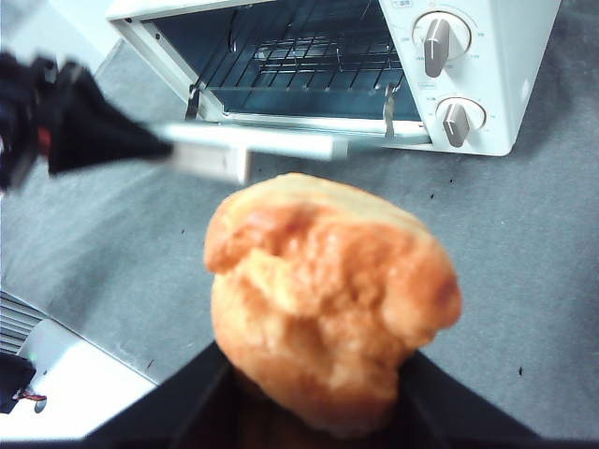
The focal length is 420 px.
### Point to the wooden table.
I can't spot any wooden table.

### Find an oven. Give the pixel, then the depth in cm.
(505,84), 28.7 centimeters

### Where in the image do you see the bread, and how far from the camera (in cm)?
(328,299), 7.6 centimeters

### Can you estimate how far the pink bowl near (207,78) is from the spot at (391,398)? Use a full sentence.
I don't see a pink bowl.

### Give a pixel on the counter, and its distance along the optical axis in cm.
(524,243), 33.4 centimeters

